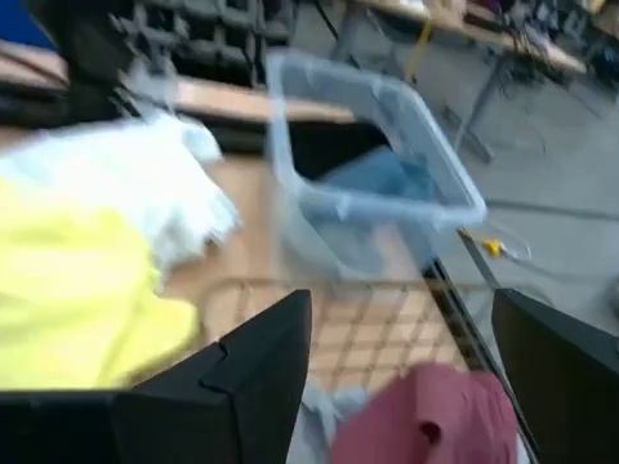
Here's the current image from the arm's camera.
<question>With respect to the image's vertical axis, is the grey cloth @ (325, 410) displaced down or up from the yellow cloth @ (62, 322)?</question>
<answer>down</answer>
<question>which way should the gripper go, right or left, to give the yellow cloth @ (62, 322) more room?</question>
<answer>right</answer>
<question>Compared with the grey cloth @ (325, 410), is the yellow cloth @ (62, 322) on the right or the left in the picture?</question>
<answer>left</answer>
